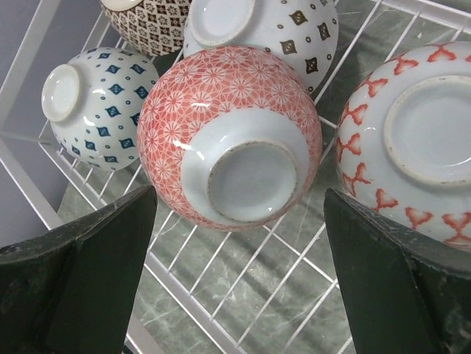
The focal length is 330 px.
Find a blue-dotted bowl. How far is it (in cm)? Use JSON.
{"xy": [94, 94], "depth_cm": 25.6}
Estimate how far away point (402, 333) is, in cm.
6.8
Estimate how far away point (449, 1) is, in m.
0.230
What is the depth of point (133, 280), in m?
0.120
